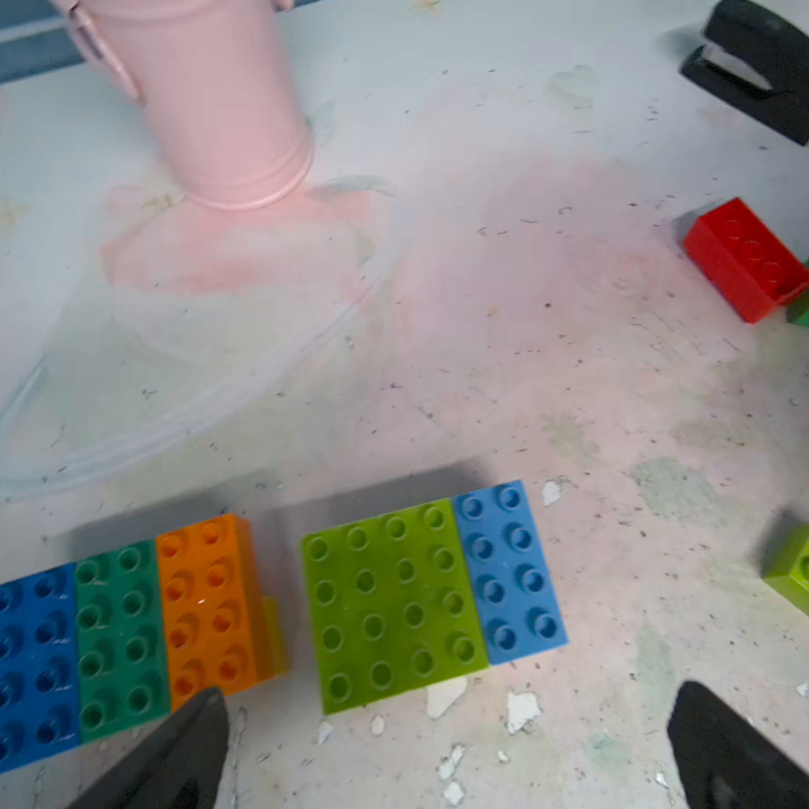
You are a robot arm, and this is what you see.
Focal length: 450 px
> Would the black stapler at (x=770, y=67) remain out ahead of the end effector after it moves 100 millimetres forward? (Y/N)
Y
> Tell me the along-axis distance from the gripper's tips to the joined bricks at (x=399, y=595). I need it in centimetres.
7.0 centimetres
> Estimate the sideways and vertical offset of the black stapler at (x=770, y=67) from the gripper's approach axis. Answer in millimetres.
right 203 millimetres and up 152 millimetres
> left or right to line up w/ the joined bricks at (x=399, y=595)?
left
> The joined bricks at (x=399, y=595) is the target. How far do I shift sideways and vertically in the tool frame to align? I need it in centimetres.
left 2.0 centimetres and down 4.6 centimetres
